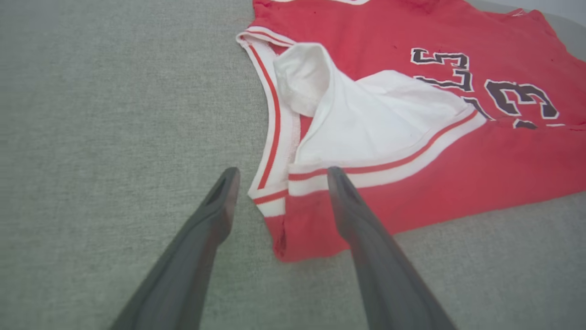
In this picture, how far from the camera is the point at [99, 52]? 174mm
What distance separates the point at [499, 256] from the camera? 146mm
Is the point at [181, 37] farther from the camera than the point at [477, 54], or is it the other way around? the point at [477, 54]
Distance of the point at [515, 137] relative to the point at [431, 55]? 107mm
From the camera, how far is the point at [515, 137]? 178mm
